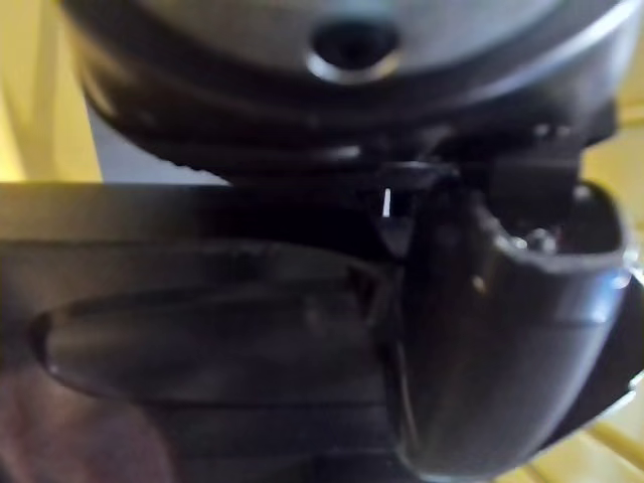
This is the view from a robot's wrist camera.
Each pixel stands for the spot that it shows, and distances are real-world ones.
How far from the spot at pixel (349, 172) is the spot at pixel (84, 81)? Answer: about 47 mm
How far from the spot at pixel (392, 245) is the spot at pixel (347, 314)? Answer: about 24 mm
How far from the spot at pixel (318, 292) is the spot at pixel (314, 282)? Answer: about 3 mm
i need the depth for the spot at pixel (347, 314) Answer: about 84 mm
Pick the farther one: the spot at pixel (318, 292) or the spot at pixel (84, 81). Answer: the spot at pixel (318, 292)
